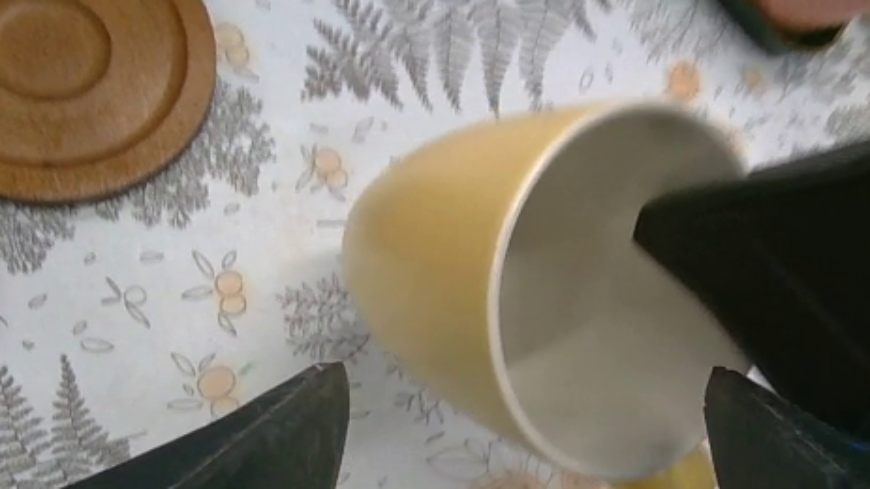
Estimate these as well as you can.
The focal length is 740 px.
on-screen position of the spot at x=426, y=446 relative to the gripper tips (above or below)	below
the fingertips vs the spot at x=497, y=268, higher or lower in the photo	lower
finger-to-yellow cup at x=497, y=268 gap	3 cm
